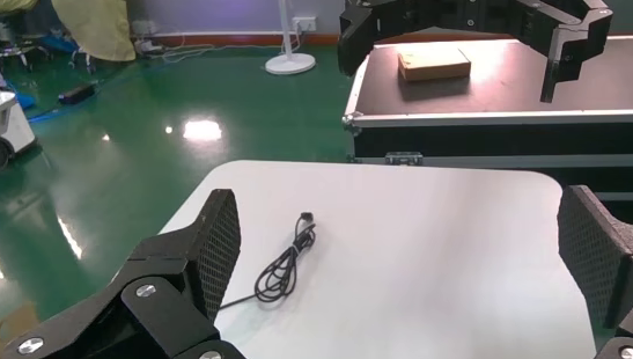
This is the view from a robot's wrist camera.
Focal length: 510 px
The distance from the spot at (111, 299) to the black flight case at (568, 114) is 156 centimeters.
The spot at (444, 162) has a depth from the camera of 161 centimeters.
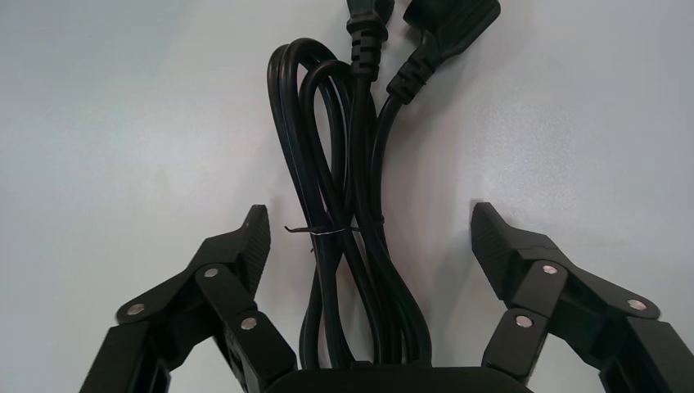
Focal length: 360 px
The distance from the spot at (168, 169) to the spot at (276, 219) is 6 centimeters.
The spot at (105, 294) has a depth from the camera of 18 centimeters.
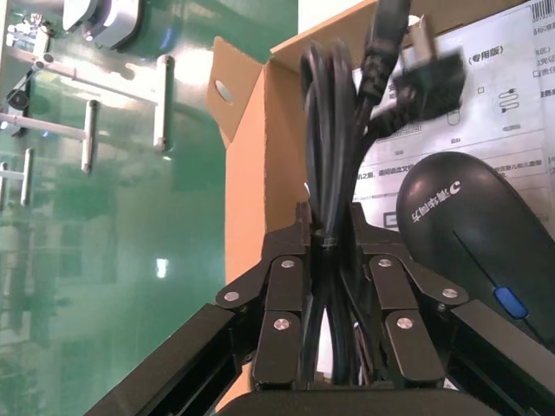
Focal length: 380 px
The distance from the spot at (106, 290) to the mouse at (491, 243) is 219 centimeters.
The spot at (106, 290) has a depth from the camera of 207 centimeters.
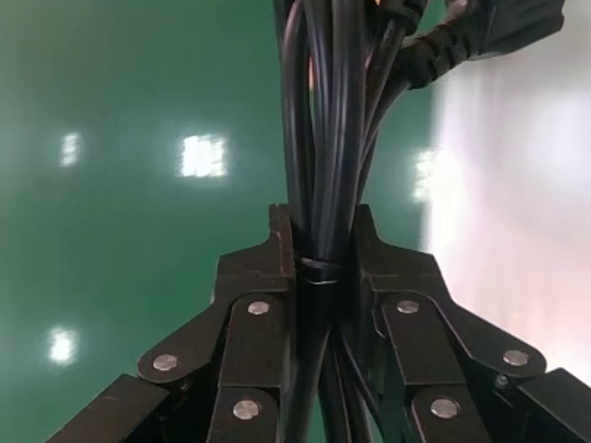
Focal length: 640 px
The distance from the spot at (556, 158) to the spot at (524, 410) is 21 centimeters.
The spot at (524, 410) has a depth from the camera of 10 centimeters.
